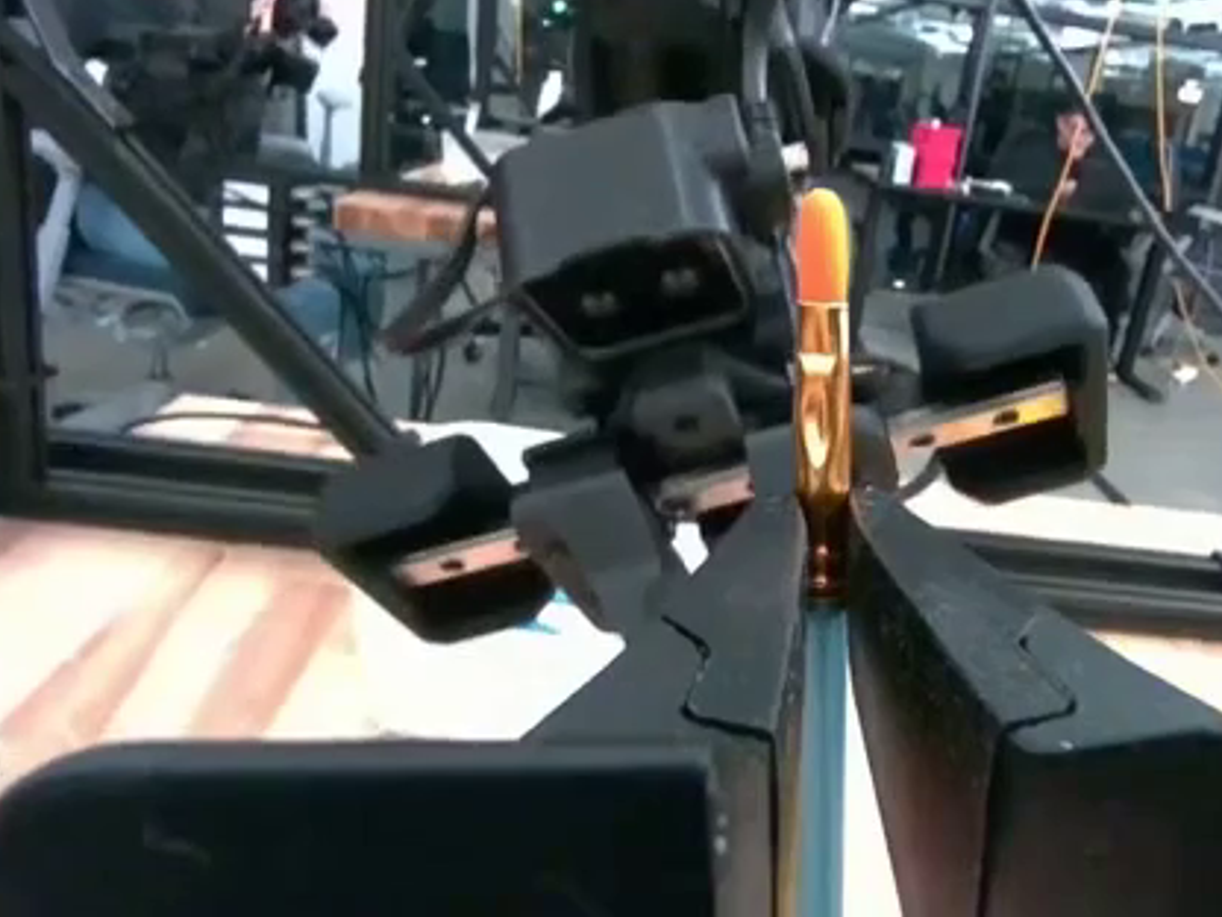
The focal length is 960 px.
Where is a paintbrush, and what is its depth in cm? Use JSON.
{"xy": [823, 242], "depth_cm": 10.4}
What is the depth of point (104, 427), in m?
0.55
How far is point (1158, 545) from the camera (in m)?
0.63
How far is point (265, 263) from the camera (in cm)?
151.9
